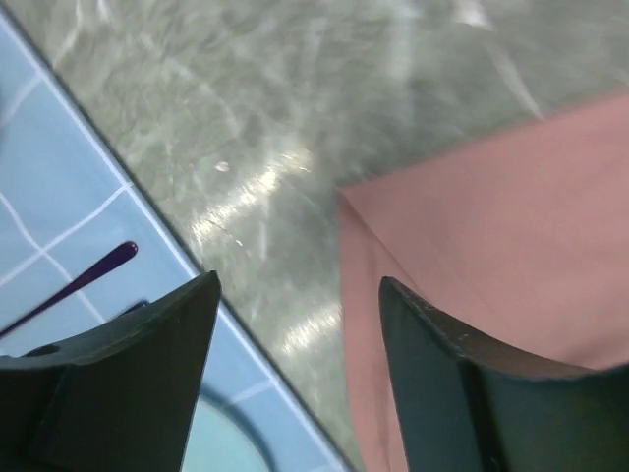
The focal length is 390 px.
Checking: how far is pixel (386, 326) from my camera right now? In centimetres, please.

around 13.8 cm

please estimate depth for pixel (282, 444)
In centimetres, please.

around 28.4 cm

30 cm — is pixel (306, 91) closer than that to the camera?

yes

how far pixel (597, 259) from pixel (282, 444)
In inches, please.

around 10.0 in

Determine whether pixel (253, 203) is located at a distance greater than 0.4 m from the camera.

no

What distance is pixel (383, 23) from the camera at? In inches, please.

around 9.0 in

